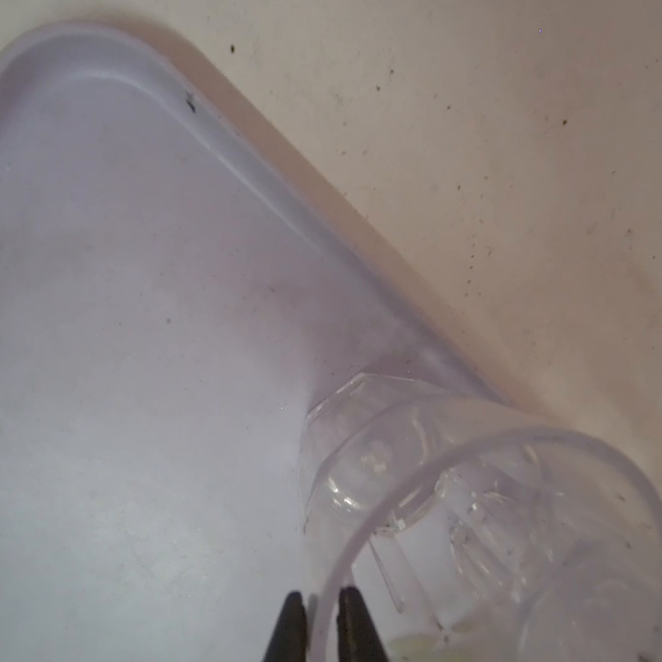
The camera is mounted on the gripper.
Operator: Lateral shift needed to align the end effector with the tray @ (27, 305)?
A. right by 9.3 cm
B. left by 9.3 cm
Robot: B
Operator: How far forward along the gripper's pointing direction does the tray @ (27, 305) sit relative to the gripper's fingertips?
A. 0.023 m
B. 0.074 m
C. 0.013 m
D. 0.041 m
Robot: B
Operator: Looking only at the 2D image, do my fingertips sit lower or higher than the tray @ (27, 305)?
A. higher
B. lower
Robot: B
